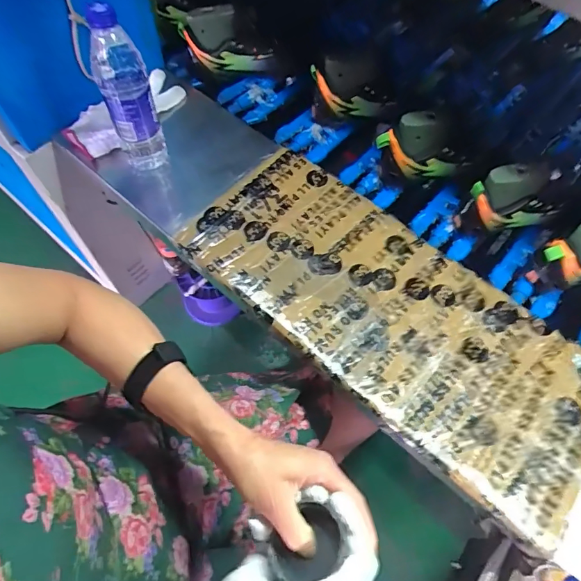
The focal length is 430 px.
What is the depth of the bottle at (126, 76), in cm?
58.1
